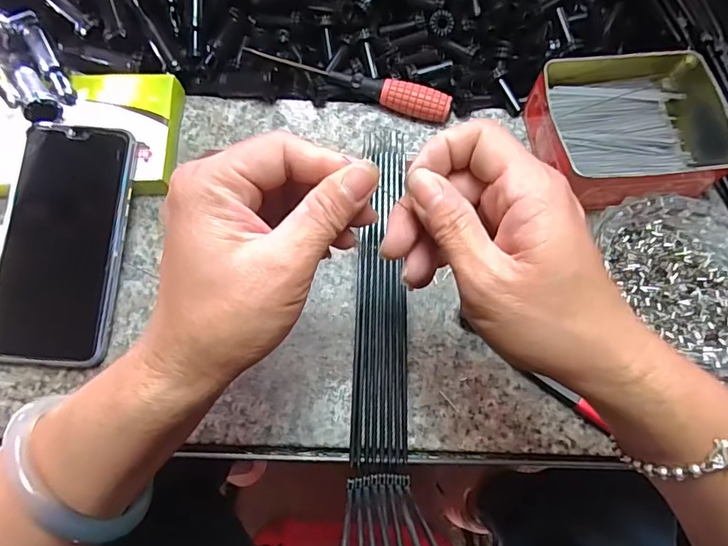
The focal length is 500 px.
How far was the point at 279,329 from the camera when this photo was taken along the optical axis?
0.189m

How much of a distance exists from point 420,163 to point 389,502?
198 millimetres

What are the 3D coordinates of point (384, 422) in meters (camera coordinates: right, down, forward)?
(0.013, 0.093, 0.310)

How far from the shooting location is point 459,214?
0.203m

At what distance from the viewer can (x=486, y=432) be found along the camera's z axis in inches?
12.26

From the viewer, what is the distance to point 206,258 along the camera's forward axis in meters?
0.181

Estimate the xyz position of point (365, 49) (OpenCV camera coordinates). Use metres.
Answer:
(0.002, -0.175, 0.390)

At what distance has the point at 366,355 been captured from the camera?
1.042 feet

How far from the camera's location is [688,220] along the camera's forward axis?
0.353 meters

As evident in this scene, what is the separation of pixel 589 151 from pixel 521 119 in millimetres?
63

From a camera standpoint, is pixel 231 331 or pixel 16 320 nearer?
pixel 231 331

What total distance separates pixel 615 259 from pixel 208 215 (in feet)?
0.890

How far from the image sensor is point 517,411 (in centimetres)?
31.7

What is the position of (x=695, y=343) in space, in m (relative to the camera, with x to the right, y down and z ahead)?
(0.210, 0.045, 0.315)

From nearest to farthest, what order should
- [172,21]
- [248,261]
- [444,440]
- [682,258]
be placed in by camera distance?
[248,261]
[444,440]
[682,258]
[172,21]

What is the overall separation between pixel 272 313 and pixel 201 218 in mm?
43

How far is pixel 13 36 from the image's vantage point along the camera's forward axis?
355 millimetres

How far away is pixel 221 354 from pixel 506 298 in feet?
0.352

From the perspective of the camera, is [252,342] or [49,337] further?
[49,337]

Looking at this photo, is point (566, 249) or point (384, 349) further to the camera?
point (384, 349)

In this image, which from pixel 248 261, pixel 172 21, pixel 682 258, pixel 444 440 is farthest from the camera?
pixel 172 21

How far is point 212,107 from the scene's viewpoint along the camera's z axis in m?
0.390

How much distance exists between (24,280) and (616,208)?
400 mm
